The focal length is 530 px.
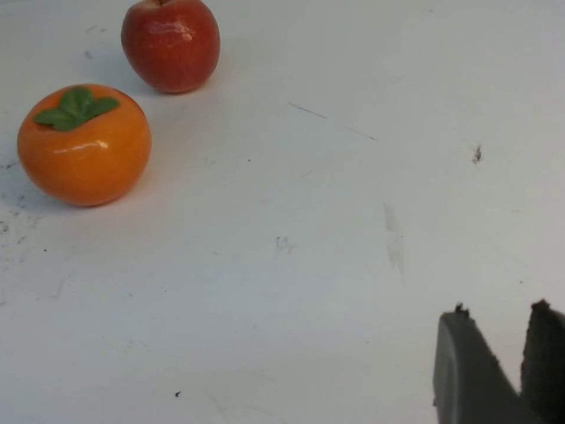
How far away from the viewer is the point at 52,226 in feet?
1.153

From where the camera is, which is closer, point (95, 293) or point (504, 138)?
point (95, 293)

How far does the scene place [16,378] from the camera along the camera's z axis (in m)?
0.265

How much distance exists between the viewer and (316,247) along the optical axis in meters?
0.314

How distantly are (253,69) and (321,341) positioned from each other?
0.309 m

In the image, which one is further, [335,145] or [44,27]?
[44,27]

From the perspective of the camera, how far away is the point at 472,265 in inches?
11.50

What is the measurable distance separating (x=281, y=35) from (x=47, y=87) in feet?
0.759

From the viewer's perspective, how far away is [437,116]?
407mm

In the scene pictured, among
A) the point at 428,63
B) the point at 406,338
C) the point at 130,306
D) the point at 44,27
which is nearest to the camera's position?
the point at 406,338

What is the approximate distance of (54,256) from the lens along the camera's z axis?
1.083 feet

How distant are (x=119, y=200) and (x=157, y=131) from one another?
8.7 cm

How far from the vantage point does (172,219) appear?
34.5 cm

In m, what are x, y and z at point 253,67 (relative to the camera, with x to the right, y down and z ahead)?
(-0.027, -0.135, 0.501)

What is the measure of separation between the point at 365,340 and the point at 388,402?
3.4 cm

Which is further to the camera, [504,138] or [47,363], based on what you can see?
[504,138]

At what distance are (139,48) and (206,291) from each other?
23.1 centimetres

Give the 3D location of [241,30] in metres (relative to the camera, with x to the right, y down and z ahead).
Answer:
(-0.044, -0.192, 0.570)

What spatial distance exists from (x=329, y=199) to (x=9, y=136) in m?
0.279

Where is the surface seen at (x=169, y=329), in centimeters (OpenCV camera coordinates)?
(-5.9, 6.1, 27.9)

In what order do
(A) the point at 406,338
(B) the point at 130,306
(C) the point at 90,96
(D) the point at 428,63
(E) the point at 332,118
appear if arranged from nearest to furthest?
(A) the point at 406,338
(B) the point at 130,306
(C) the point at 90,96
(E) the point at 332,118
(D) the point at 428,63

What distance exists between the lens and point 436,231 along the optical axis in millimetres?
314

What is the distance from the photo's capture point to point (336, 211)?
336 mm
